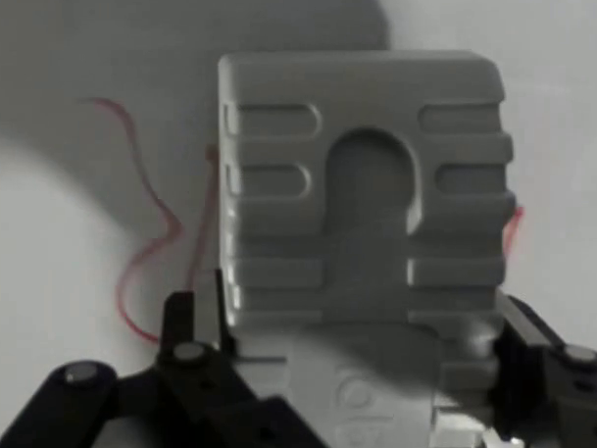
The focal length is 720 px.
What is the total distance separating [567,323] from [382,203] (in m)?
0.123

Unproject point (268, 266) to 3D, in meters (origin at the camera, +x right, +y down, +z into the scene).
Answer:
(-0.006, 0.008, 0.135)

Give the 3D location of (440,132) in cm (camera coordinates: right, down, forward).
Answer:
(2.6, -1.7, 13.8)

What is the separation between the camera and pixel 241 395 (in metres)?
0.112

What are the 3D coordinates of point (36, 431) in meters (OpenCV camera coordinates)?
(-0.038, 0.030, 0.099)

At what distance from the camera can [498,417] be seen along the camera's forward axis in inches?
5.84

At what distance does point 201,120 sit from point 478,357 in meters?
0.095

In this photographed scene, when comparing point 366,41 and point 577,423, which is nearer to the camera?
point 577,423

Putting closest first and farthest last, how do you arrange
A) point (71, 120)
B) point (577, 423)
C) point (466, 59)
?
point (577, 423), point (466, 59), point (71, 120)

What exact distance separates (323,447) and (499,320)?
0.061 metres

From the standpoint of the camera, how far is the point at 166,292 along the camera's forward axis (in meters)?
0.208

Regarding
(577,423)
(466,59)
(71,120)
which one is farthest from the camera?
(71,120)

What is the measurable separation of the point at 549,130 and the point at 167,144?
0.107 metres

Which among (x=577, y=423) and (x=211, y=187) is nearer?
(x=577, y=423)

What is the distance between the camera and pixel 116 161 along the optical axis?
193 mm

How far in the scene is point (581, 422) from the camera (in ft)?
0.350

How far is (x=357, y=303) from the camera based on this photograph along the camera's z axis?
0.460 ft

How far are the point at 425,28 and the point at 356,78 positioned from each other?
0.217 ft

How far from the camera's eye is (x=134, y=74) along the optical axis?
0.186 m

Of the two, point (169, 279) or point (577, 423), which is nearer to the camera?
point (577, 423)

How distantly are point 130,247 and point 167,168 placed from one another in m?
0.026

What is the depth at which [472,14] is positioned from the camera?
0.195 meters

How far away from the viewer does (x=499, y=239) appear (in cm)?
14.1
